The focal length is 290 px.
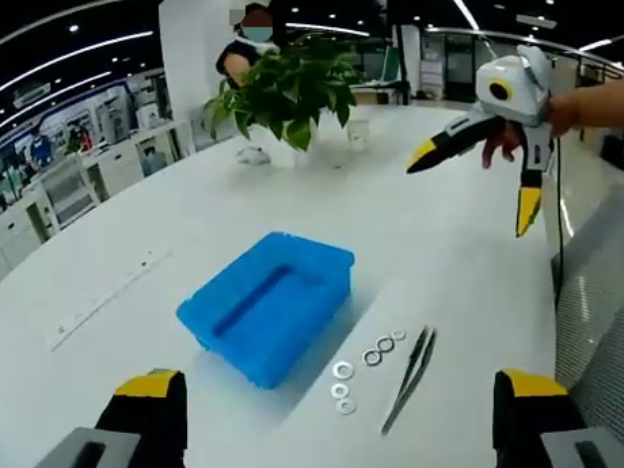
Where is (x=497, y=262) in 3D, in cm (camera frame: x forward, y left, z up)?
(33.3, -25.3, -3.7)

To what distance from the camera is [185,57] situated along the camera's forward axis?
2.859 metres

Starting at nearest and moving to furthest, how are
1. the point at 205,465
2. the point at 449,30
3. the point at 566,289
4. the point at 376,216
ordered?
the point at 205,465, the point at 566,289, the point at 376,216, the point at 449,30

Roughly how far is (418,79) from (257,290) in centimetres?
607.0

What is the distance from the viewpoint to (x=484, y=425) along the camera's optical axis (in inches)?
6.54

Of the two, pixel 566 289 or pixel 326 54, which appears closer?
pixel 566 289

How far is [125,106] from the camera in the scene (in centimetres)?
277.4

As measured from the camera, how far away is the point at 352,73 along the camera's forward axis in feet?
2.020

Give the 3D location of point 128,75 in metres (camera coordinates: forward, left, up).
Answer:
(3.383, 3.008, 2.551)

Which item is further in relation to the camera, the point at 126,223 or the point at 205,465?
the point at 126,223

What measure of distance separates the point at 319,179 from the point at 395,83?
1340 mm

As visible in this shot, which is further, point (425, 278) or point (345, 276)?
point (425, 278)

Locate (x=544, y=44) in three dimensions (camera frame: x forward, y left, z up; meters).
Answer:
(3.321, -4.488, 3.961)

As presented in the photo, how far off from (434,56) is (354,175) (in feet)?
18.888

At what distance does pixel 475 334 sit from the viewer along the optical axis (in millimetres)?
248

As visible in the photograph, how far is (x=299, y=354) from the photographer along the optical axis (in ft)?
0.855

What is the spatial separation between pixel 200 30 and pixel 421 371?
12.580 ft

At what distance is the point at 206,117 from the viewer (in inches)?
25.05

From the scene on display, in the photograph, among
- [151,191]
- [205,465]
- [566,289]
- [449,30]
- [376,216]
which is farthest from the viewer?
[449,30]

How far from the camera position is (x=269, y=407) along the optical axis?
21.9 centimetres

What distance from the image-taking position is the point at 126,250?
49.4 centimetres

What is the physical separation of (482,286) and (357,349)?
0.576ft

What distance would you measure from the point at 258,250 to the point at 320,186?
30.1 cm
